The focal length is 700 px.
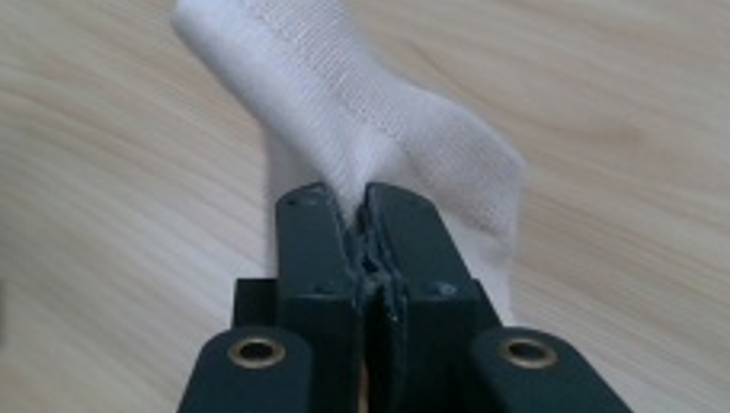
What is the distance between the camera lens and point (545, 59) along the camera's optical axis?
0.915 feet

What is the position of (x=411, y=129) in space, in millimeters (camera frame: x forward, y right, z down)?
(114, 7, -12)

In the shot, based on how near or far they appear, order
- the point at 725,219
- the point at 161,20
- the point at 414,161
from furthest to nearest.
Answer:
1. the point at 161,20
2. the point at 725,219
3. the point at 414,161

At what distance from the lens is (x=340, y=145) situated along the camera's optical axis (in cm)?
10.3

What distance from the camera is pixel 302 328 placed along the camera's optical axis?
7.5cm

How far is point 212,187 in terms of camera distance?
0.854ft

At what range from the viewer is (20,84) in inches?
11.97

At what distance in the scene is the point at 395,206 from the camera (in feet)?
0.30

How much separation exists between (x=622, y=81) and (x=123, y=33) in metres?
0.22

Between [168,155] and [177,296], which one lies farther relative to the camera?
[168,155]

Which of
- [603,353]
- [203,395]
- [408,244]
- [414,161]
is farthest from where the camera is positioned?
[603,353]

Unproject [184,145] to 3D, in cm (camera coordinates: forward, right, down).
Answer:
(27.3, -7.3, -2.4)

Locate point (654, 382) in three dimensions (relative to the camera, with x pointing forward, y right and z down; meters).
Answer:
(0.208, 0.082, 0.050)

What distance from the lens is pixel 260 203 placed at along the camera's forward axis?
25.5 centimetres

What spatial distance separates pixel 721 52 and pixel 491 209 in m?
0.19

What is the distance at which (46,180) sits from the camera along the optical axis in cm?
27.1

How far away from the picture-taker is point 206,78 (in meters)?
0.29

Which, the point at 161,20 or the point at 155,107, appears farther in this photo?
the point at 161,20

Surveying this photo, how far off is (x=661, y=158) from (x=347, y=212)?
183 millimetres

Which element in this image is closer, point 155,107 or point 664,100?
point 664,100

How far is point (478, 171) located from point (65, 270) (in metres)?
0.18

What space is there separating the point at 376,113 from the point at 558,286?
0.14 meters

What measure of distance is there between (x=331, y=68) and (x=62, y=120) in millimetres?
217
